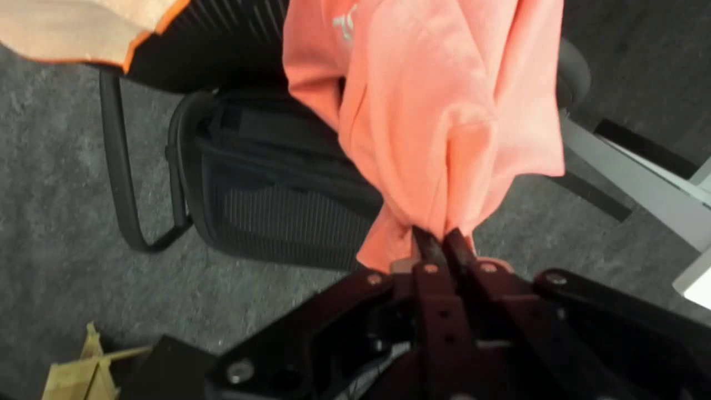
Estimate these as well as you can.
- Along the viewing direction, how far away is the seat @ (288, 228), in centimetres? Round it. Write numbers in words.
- ninety-three centimetres
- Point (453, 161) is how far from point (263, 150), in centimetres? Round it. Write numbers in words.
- twenty-eight centimetres
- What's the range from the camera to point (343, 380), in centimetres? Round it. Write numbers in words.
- eleven centimetres
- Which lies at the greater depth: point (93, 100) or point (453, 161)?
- point (93, 100)
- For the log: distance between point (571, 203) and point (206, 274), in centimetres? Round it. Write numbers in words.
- one hundred thirty-three centimetres
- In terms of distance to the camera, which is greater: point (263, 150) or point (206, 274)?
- point (206, 274)
